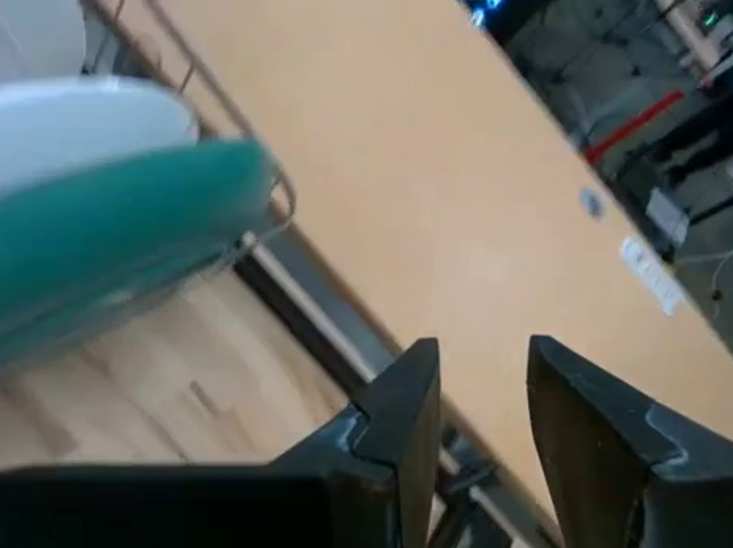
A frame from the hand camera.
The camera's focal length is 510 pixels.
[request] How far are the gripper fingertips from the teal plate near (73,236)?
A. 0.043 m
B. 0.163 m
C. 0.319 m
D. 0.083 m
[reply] B
